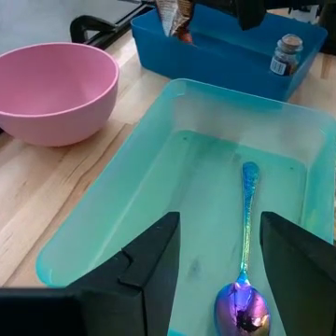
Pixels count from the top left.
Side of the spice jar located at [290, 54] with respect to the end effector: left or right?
Right.
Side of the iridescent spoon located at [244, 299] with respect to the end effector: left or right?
Right.
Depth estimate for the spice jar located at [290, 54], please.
44.9cm.
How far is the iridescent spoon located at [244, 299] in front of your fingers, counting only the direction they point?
8.4cm.
